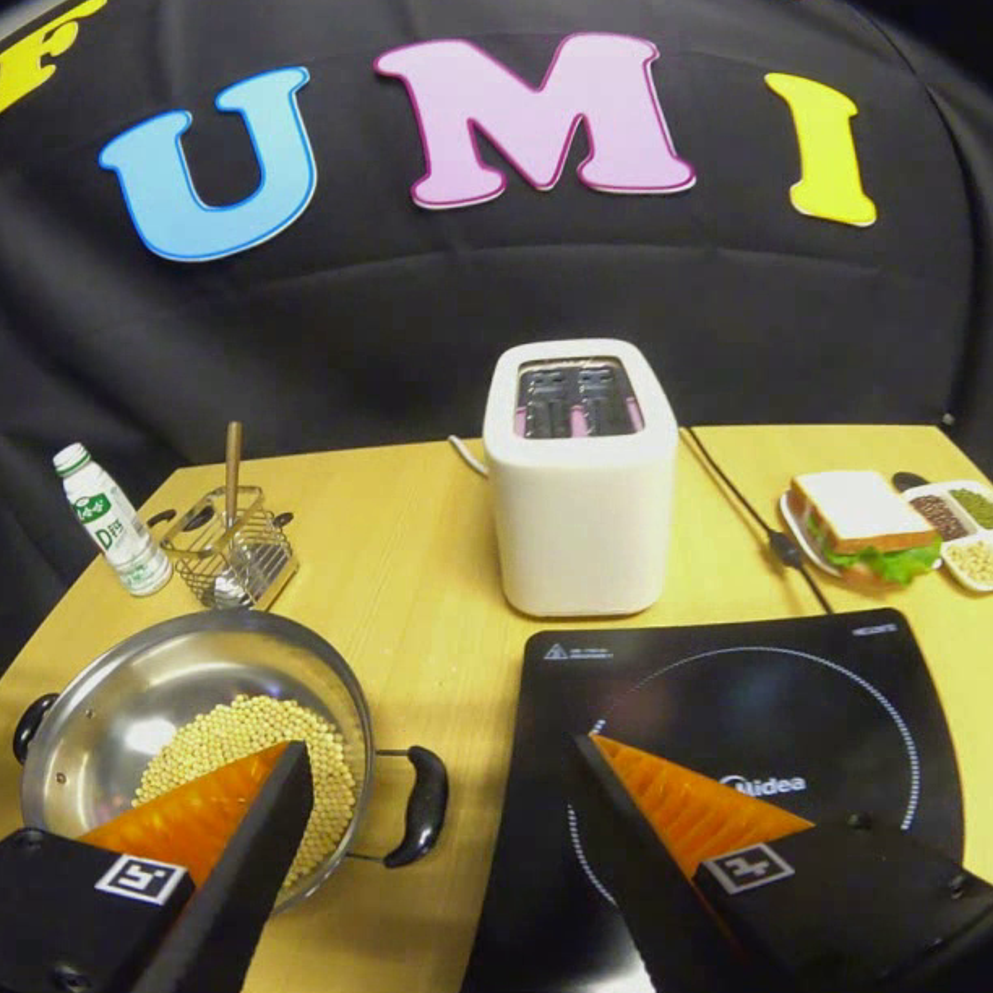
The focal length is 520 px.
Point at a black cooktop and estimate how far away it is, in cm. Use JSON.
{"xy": [789, 708], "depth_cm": 22.8}
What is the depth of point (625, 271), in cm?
59.5
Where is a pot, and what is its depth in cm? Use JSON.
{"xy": [218, 654], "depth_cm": 36.5}
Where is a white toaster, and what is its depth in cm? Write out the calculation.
Location: (580, 424)
Endpoints: (490, 477), (674, 477)
Size in pixels = 674 - 490 = 184 px
Actual size ≈ 11.7 cm
Distance = focal length * actual size / size in pixels = 520 * 11.7 / 184 = 33.1 cm
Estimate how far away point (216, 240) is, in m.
0.59
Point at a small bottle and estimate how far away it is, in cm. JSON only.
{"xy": [103, 508], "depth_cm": 45.3}
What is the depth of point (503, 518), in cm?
35.5
